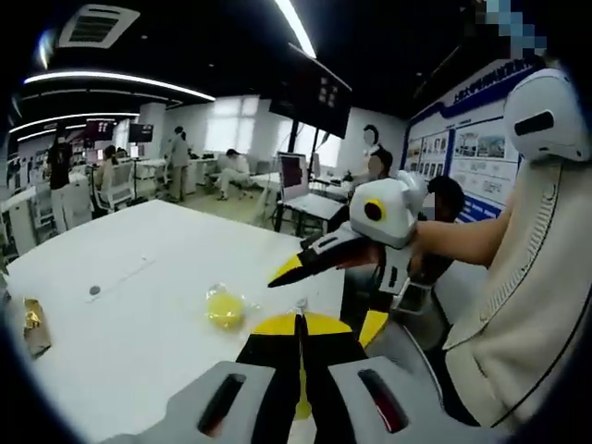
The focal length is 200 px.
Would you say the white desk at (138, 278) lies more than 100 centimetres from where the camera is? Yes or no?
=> no
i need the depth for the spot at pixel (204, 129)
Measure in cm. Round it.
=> Depth: 483 centimetres.
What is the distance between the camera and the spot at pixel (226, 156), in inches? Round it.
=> Maybe 154 inches.
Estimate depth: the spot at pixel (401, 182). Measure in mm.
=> The camera is 200 millimetres from the spot at pixel (401, 182).
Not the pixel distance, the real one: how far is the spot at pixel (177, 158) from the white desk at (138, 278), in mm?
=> Looks like 3430 millimetres.
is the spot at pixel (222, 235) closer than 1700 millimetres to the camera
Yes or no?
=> yes
